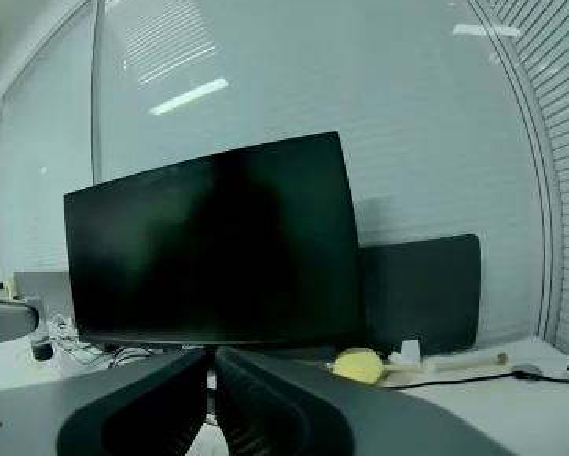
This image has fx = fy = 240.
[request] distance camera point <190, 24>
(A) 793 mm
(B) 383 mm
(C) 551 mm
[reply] (C) 551 mm
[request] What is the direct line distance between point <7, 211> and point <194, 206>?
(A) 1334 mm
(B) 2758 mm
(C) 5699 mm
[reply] (A) 1334 mm
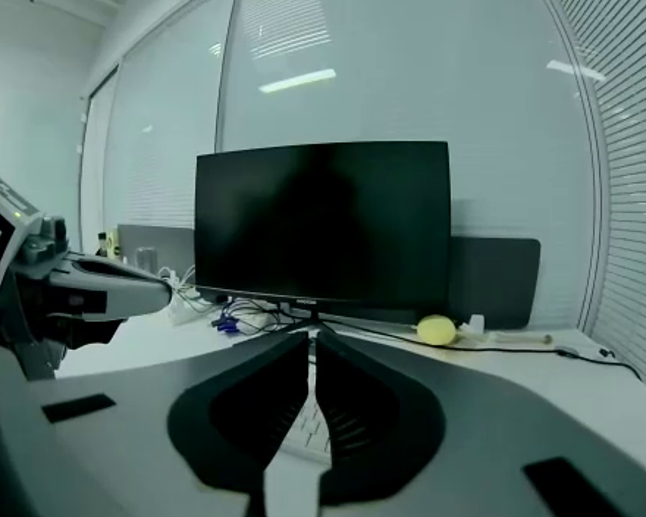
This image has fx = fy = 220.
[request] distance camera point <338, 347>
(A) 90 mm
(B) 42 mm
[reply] (A) 90 mm
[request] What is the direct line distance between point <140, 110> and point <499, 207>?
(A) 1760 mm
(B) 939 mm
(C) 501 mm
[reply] (A) 1760 mm
